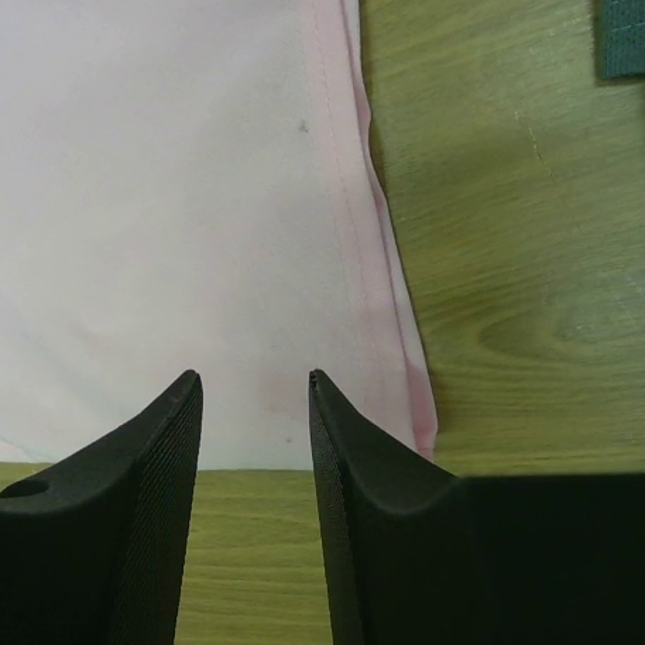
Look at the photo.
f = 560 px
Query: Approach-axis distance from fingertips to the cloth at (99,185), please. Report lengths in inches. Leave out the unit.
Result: 4
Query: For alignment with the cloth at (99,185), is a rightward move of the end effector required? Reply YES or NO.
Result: NO
